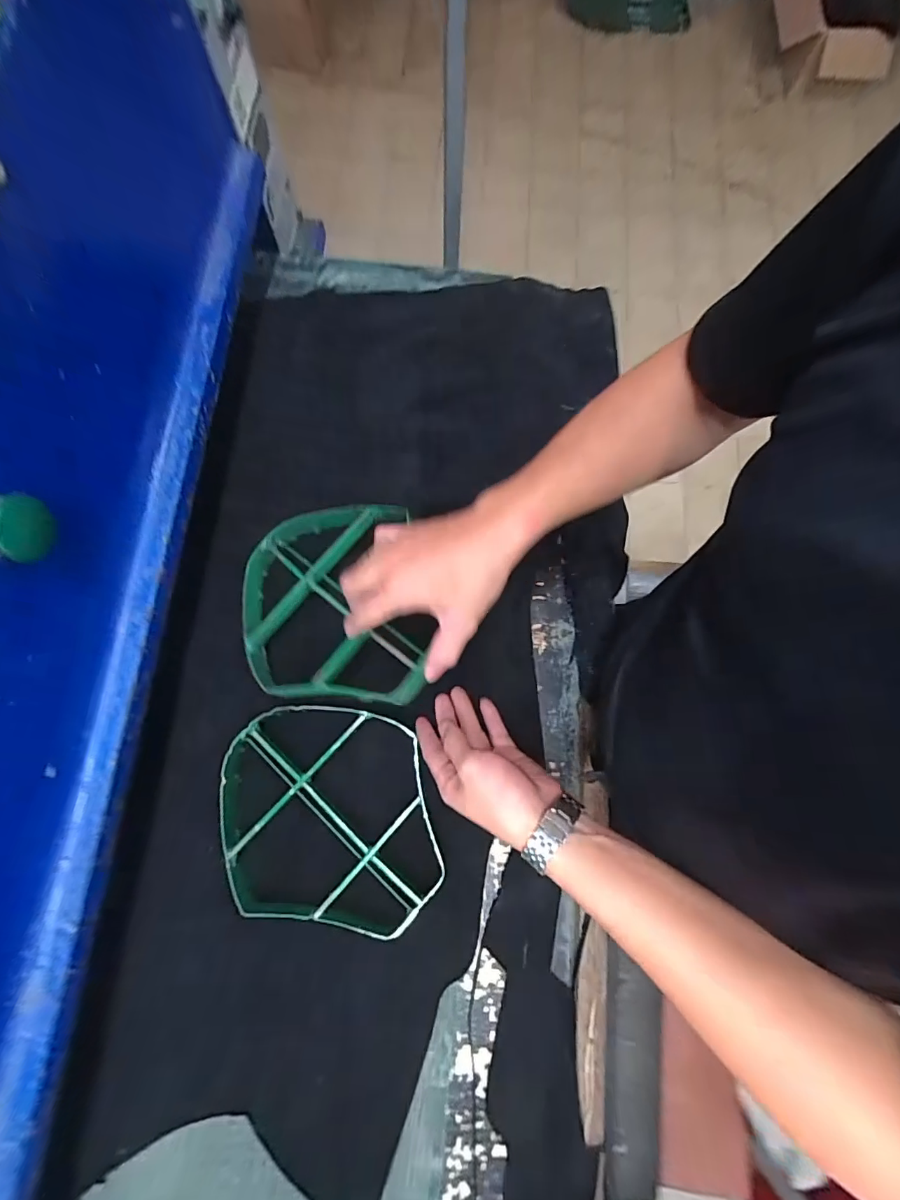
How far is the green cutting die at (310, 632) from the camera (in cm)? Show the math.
Endpoints: (362, 504), (362, 703)
True size: about 19.3 cm
Size in pixels = 703 - 504 = 199 px
Focal length: about 470 px
Depth = focal length * true size / size in pixels = 470 * 19.3 / 199 = 45.6 cm
